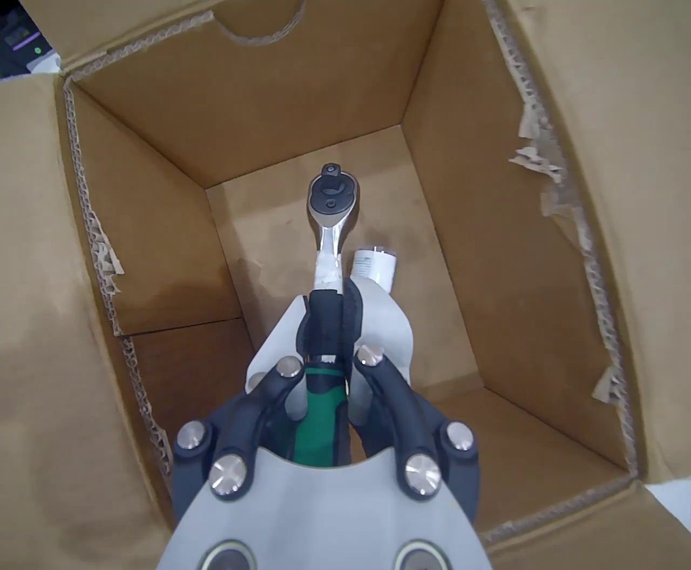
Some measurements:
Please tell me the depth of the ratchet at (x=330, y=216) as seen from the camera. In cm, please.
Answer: 13.9 centimetres
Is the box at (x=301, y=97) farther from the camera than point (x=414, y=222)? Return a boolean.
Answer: False
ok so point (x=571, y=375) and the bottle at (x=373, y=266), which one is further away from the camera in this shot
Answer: The bottle at (x=373, y=266)
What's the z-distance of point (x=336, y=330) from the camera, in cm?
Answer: 11.0 centimetres
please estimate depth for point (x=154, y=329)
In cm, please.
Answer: 14.5 centimetres
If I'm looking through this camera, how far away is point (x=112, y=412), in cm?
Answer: 11.2 centimetres
